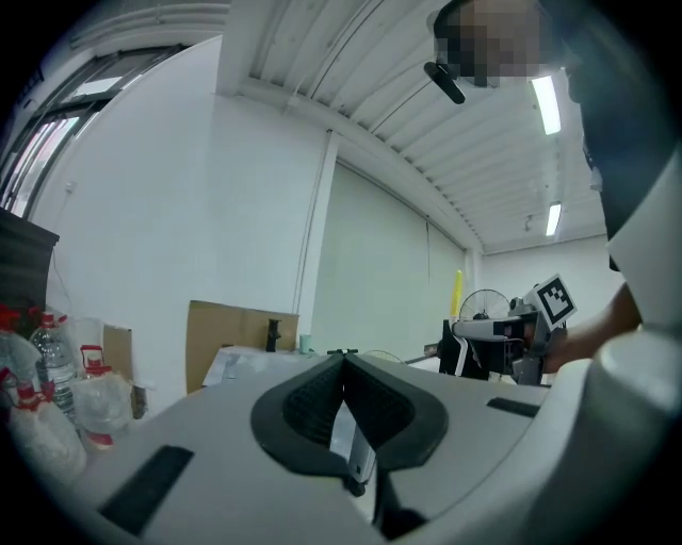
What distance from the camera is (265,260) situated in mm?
928

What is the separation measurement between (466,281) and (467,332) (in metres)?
4.502

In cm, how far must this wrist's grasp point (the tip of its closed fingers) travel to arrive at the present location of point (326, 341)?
129.4

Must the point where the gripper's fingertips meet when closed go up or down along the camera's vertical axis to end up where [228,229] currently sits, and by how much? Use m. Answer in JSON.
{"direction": "up", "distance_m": 0.317}

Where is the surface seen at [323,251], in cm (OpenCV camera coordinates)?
(-16.1, -19.0, 137.7)

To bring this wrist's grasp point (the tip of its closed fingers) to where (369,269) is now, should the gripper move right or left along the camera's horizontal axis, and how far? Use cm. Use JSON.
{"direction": "right", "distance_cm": 27.4}

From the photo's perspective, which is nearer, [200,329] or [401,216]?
[200,329]

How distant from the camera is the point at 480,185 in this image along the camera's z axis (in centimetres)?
193.4

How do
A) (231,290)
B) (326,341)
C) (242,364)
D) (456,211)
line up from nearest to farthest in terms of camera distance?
(242,364) < (231,290) < (326,341) < (456,211)

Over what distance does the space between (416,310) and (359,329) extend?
100.3cm

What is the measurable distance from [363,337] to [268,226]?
128.6 centimetres

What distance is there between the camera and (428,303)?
2.257 m

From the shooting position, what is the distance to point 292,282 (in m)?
1.000

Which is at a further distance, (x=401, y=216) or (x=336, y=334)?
(x=401, y=216)

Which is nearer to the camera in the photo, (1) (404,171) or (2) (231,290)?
(2) (231,290)

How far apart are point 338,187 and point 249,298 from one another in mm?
1358

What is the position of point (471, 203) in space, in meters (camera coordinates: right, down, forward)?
(2.439, -1.320, 2.415)

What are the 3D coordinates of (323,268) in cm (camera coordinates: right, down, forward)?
(-15.8, -4.2, 135.7)

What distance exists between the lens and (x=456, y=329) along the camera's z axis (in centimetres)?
21.5

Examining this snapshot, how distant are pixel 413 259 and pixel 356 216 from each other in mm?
1080

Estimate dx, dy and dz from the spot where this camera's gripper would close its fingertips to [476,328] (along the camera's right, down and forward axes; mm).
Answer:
(194, 29, 84)

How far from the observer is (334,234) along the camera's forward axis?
1.463 metres

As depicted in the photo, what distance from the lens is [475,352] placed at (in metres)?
0.214

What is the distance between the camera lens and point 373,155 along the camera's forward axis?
1.605m

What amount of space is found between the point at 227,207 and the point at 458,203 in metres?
3.496

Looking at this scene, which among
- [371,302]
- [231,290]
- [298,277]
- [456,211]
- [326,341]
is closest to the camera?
[231,290]

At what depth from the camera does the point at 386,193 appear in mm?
2019
